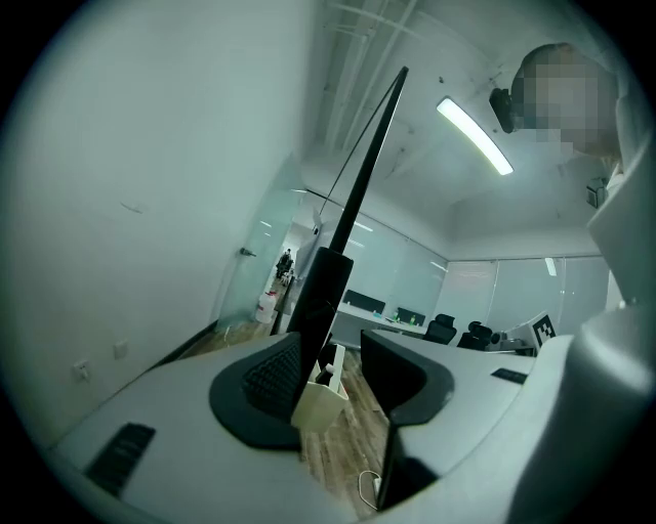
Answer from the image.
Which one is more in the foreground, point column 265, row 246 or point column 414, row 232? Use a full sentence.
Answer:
Looking at point column 265, row 246 and point column 414, row 232, the camera sits closer to point column 265, row 246.
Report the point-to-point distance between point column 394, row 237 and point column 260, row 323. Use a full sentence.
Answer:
The segment joining point column 394, row 237 and point column 260, row 323 has a length of 272 centimeters.
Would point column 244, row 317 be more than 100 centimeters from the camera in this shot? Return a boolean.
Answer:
true
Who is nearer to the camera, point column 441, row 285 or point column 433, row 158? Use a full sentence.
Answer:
The nearer to the camera, of point column 441, row 285 and point column 433, row 158, is point column 433, row 158.
